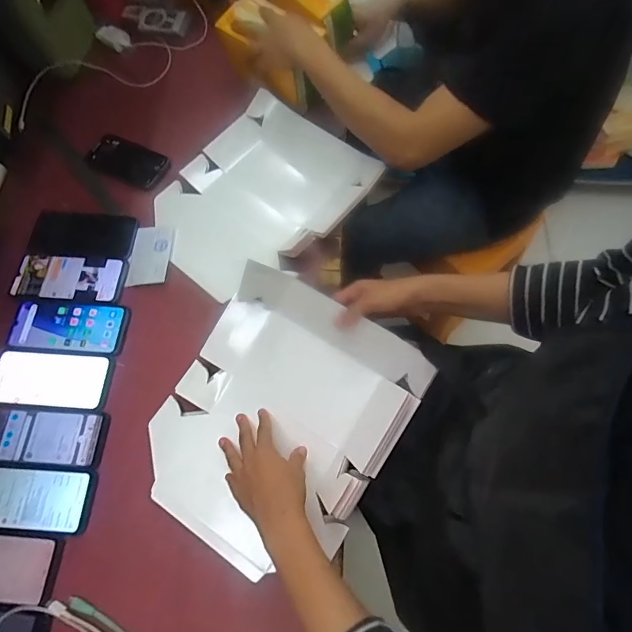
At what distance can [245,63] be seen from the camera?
71.0cm

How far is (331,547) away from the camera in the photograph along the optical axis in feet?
1.619

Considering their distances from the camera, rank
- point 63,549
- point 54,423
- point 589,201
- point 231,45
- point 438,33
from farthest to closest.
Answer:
point 589,201 > point 438,33 > point 231,45 > point 54,423 > point 63,549

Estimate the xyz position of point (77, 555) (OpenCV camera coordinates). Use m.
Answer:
(-0.295, 0.296, 0.506)

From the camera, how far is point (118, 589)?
19.60 inches

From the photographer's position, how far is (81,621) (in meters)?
0.482

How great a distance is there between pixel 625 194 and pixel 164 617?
71.12 inches

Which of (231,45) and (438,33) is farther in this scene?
(438,33)

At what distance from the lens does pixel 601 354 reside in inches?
8.44

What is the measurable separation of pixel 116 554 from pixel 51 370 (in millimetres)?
270

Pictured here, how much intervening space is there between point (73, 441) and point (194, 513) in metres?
0.198

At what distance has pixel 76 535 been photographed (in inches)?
20.26

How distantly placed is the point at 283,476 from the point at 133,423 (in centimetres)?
25.0

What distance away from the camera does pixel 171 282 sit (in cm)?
64.1

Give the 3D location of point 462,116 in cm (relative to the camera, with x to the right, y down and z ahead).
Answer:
(20.5, -27.9, 56.8)

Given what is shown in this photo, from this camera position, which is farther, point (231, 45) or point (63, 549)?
point (231, 45)

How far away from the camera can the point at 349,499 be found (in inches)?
18.51

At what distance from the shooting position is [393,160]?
628 millimetres

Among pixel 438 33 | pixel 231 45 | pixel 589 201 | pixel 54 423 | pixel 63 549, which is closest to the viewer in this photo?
pixel 63 549

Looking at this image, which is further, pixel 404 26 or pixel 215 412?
pixel 404 26

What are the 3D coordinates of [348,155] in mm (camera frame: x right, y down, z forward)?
(56, -276, 697)

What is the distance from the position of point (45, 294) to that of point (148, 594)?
1.494 ft

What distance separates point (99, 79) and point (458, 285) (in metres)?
0.852
